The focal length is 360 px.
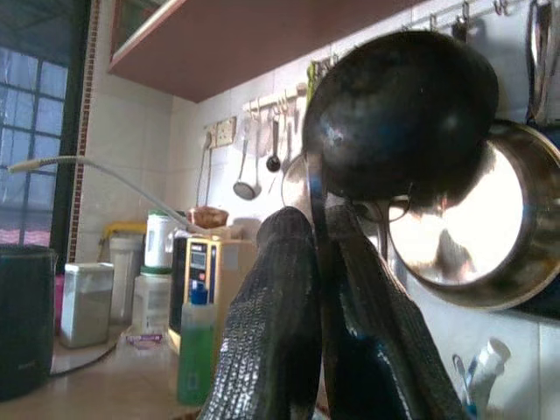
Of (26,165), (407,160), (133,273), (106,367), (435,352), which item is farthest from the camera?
(133,273)

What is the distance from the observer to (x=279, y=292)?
0.063 meters

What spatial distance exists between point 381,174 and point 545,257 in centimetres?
22.1

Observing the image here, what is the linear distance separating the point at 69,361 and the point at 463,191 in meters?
0.846

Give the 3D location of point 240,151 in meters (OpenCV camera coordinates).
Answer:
(-0.116, -0.152, 1.000)

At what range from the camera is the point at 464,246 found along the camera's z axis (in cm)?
48.0

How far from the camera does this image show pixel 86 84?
46.14 inches

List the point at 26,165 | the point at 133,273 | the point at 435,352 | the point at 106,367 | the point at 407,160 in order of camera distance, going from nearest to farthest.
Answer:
the point at 435,352 < the point at 407,160 < the point at 26,165 < the point at 106,367 < the point at 133,273

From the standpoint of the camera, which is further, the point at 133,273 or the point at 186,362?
the point at 133,273

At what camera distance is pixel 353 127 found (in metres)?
0.507

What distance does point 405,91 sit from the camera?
46.6 centimetres

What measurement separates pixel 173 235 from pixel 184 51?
1.508 feet

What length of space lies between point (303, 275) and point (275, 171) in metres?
0.808

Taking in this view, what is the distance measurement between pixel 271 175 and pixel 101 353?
1.909ft

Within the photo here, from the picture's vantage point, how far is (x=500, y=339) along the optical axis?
50.4 centimetres

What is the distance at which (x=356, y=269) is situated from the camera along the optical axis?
2.66 inches

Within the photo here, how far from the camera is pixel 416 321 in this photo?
63mm

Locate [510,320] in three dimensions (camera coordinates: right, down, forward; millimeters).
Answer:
(325, 163, 498)

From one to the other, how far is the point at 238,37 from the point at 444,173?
55.2 cm

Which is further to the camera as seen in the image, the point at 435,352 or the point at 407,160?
the point at 407,160

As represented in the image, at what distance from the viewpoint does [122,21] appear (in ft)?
3.517

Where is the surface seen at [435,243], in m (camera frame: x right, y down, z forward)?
(0.226, 0.056, 0.518)

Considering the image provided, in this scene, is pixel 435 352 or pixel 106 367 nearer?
pixel 435 352
